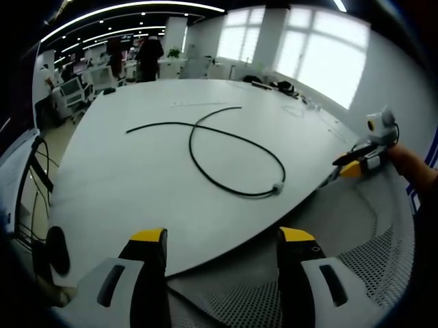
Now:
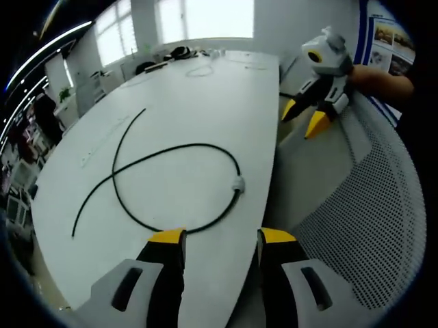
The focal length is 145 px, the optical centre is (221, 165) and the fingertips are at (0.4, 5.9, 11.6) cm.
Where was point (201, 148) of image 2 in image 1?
[267, 154]
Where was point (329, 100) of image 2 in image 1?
[366, 157]
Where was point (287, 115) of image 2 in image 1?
[336, 163]
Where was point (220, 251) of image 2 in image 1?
[237, 214]
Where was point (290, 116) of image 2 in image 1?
[338, 164]
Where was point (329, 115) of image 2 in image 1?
[362, 169]
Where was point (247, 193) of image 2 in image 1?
[280, 196]
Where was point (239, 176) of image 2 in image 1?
[282, 182]
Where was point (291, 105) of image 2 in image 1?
[342, 155]
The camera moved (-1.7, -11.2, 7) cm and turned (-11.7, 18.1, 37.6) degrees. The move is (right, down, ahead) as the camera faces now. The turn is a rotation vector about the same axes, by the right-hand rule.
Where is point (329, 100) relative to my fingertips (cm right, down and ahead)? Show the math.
In image 1: (366, 157)
Lens distortion: too large to triangulate
Depth ≈ 15.7 cm
Right of the camera ≈ 16.4 cm
Down from the camera ≈ -9.9 cm
From the fingertips = (right, down, depth) − fingertips = (16.4, -9.9, 15.7) − (0.4, 5.9, 11.6) = (16.0, -15.8, 4.1) cm
Is that point where the fingertips would close? no
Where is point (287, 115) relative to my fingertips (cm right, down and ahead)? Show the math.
In image 1: (336, 163)
Lens distortion: too large to triangulate
Depth ≈ 24.1 cm
Right of the camera ≈ 12.4 cm
Down from the camera ≈ -9.4 cm
From the fingertips = (right, down, depth) − fingertips = (12.4, -9.4, 24.1) − (0.4, 5.9, 11.6) = (12.0, -15.3, 12.5) cm
Is that point where the fingertips would close? no
